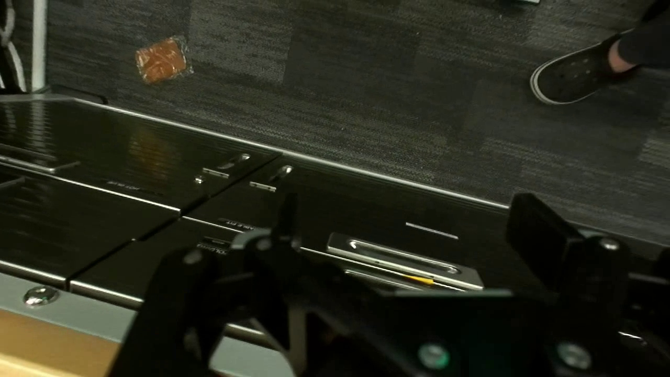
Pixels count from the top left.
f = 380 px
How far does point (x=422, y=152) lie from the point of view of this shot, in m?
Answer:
1.096 m
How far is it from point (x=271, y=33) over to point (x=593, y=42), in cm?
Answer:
84.7 cm
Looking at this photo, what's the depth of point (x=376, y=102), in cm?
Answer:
108.6 cm
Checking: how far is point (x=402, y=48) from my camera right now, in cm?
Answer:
104.6 cm
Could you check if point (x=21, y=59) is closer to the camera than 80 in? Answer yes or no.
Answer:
yes
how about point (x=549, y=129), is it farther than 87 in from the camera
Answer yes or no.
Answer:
no
